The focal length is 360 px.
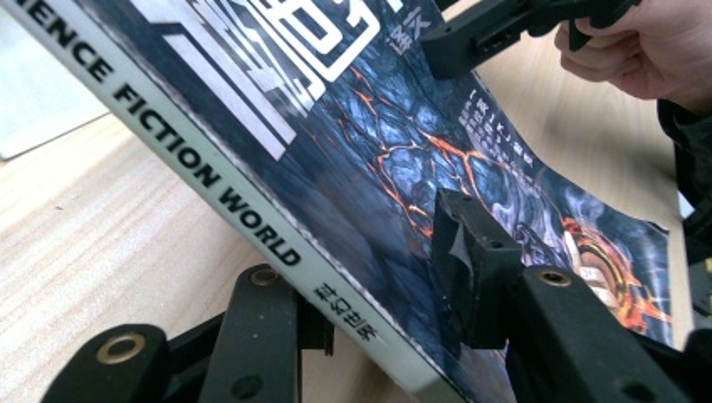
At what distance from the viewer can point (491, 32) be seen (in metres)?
0.15

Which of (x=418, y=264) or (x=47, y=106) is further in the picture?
(x=47, y=106)

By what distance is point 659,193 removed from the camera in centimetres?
27.5

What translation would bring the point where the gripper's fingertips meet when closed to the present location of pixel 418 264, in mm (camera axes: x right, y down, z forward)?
(6, 10, -16)

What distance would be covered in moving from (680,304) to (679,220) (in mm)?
80

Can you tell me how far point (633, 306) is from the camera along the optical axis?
199mm

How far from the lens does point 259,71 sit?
79 millimetres

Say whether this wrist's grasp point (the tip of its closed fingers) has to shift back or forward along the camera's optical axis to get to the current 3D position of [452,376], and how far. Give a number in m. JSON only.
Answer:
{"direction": "back", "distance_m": 0.039}

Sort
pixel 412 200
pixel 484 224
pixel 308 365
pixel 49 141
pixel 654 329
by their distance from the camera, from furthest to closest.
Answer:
pixel 654 329 → pixel 49 141 → pixel 308 365 → pixel 412 200 → pixel 484 224

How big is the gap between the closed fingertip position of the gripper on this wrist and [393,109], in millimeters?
44

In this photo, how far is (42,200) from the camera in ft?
0.46

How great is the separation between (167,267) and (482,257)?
0.12 meters

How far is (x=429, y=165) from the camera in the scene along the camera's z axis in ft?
0.46

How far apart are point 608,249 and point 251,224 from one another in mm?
229

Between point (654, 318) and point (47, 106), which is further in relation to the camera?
point (654, 318)

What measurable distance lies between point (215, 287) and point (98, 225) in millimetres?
53

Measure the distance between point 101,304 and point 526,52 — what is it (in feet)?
1.23

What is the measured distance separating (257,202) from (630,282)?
23.4cm

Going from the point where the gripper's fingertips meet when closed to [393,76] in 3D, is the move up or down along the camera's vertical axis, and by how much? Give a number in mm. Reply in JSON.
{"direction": "up", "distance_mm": 54}

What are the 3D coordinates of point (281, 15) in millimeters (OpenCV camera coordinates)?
(-19, -48, 94)

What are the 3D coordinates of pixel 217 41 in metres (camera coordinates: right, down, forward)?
(-0.027, -0.031, 0.070)

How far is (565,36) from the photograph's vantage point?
18.5cm

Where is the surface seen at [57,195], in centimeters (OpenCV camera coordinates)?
(-11.9, -0.2, 14.4)

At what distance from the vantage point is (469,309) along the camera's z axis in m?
0.08

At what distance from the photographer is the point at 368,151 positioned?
0.356 feet

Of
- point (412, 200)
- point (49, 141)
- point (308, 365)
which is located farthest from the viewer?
point (49, 141)

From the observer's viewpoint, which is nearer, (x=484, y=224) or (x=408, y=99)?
(x=484, y=224)
